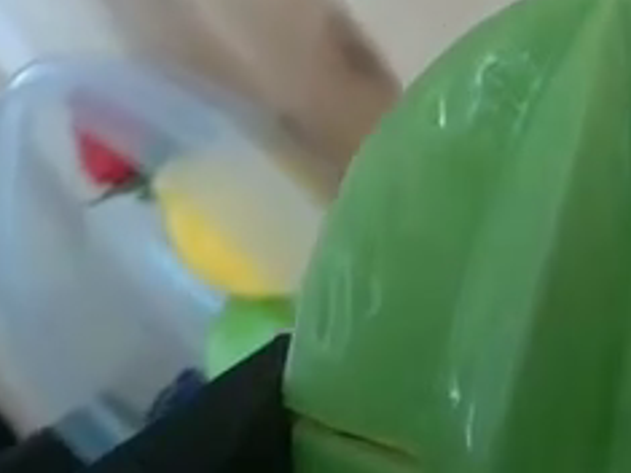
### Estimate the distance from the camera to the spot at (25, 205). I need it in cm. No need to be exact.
around 40 cm

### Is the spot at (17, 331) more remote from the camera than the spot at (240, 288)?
yes

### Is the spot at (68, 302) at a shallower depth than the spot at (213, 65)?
no

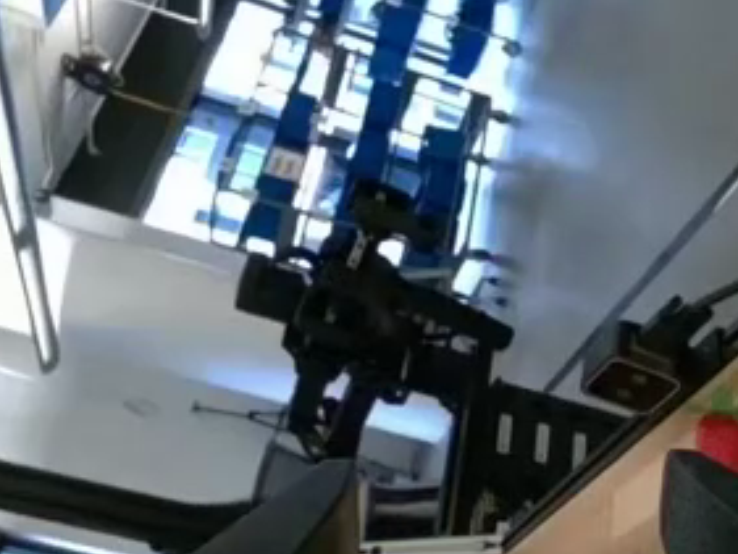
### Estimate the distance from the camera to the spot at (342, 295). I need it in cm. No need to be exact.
around 87 cm

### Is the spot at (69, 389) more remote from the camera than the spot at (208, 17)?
no

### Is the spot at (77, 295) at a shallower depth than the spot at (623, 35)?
no

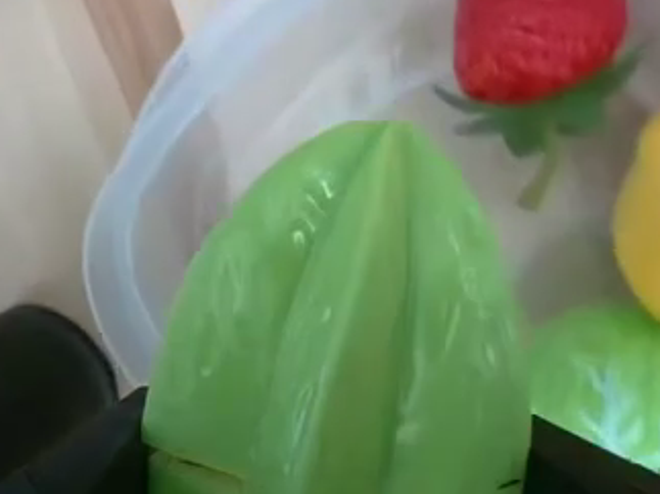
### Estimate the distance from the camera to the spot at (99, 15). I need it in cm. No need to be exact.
around 19 cm

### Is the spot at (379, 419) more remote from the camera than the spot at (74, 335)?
no

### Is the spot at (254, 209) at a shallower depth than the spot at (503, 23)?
yes

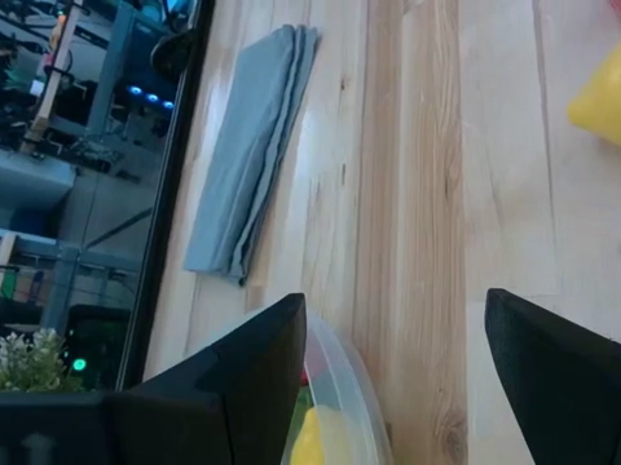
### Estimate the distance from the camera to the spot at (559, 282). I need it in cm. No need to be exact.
around 16 cm

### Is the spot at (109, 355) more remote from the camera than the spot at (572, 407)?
yes

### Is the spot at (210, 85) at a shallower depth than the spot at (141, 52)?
yes

